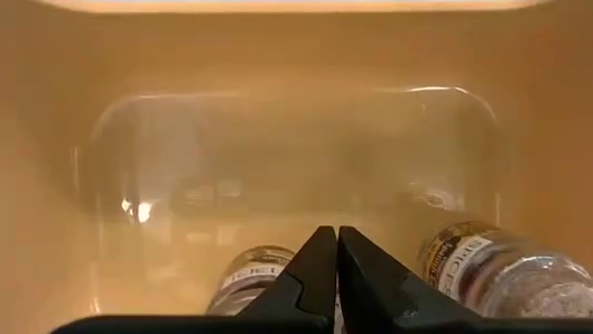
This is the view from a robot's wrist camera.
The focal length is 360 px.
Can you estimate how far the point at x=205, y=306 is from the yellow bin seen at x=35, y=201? About 7.2 centimeters apart.
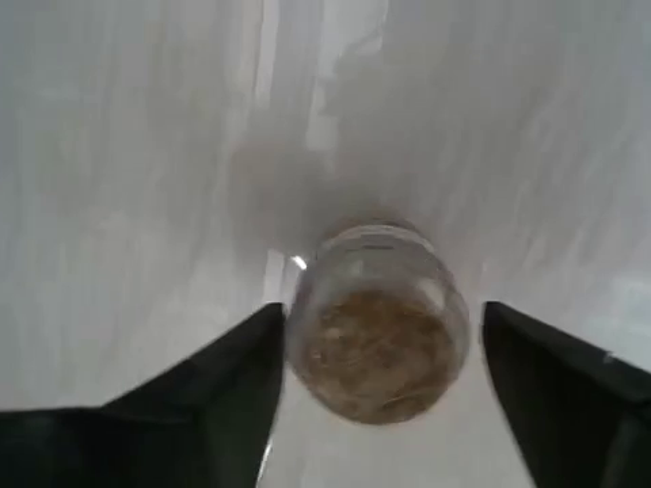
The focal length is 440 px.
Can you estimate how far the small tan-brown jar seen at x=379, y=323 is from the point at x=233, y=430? About 3.7 centimeters apart.
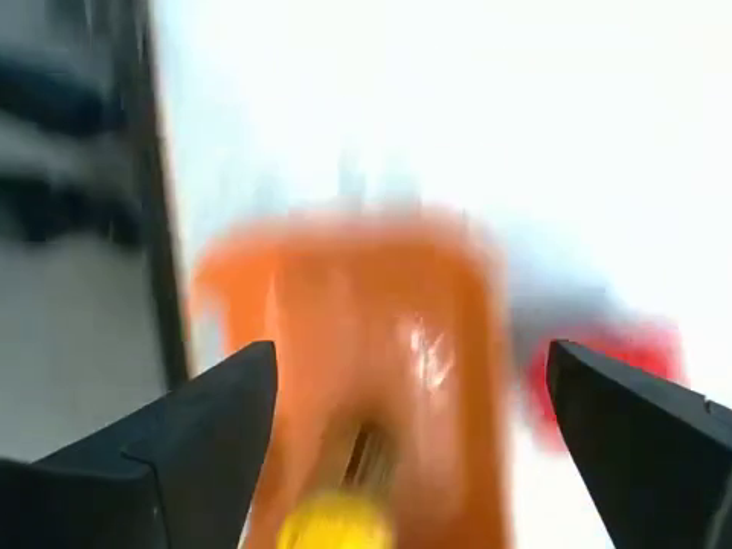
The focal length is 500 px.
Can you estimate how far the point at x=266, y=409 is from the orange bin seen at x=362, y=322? About 21.2 centimeters apart.
